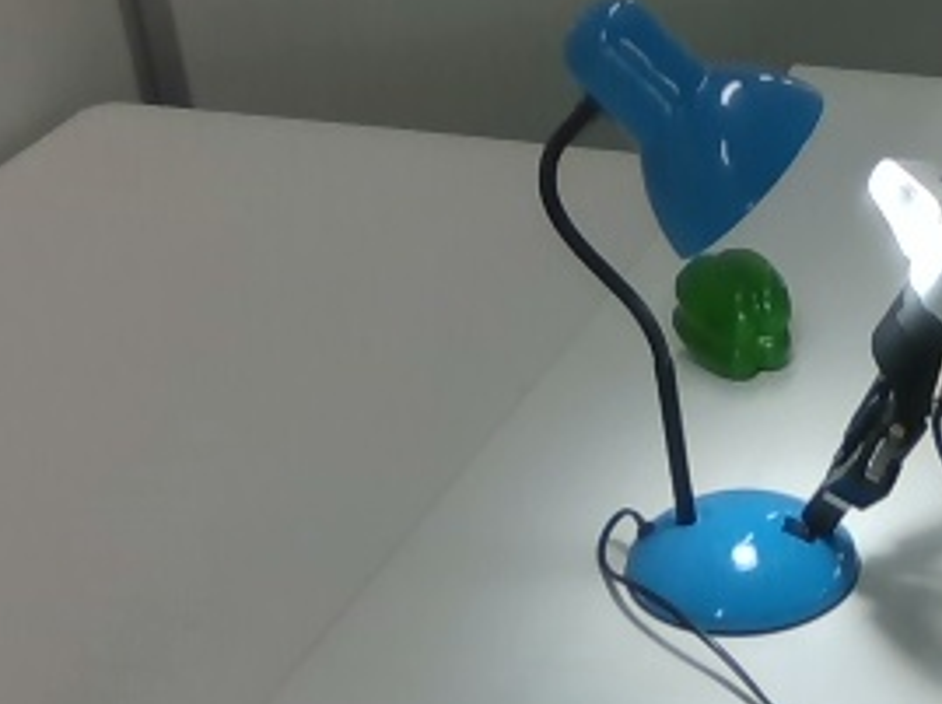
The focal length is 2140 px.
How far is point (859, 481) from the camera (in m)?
1.161
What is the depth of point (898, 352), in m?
1.141
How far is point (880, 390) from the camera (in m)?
1.202
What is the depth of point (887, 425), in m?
1.159
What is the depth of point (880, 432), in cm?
116.1
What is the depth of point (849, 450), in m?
1.204
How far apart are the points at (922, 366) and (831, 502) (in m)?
0.129
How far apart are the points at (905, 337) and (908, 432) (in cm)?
5.4
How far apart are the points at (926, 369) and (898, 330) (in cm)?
2.6
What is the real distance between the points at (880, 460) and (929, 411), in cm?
3.8
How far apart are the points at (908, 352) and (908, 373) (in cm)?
1.2
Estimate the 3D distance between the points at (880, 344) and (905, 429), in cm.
4.8
